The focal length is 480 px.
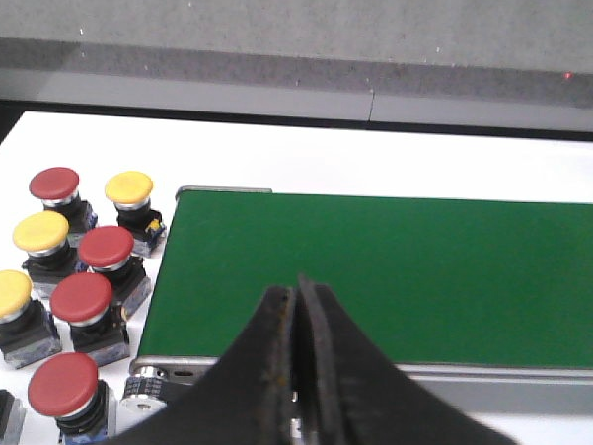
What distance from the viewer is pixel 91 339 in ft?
1.113

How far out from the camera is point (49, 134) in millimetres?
549

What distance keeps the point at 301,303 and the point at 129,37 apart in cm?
48.9

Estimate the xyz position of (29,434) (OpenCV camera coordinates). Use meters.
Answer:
(-0.180, 0.143, 0.333)

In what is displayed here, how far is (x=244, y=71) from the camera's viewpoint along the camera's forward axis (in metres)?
0.530

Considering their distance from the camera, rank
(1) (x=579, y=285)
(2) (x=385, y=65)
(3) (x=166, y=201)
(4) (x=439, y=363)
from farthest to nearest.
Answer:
(2) (x=385, y=65) → (3) (x=166, y=201) → (1) (x=579, y=285) → (4) (x=439, y=363)

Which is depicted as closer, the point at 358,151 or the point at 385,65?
the point at 385,65

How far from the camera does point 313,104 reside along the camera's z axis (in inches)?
22.06

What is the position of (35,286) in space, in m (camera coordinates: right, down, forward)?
(-0.208, 0.051, 0.390)

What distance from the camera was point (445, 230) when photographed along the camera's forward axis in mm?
382

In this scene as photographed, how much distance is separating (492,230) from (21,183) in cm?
45.0

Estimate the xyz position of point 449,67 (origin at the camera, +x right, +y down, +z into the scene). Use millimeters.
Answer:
(163, -165, 513)

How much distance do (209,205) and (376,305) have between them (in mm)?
153

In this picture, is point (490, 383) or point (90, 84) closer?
point (490, 383)

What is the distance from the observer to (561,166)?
0.547m

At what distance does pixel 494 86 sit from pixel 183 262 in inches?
15.38

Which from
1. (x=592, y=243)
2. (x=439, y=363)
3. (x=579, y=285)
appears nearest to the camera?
(x=439, y=363)

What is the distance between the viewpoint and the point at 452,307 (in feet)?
1.099

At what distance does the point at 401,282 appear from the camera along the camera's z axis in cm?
34.7

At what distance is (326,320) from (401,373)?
0.024 metres

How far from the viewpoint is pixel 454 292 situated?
1.127 feet

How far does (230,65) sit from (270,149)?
10.1 centimetres

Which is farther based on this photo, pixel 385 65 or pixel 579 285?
pixel 385 65
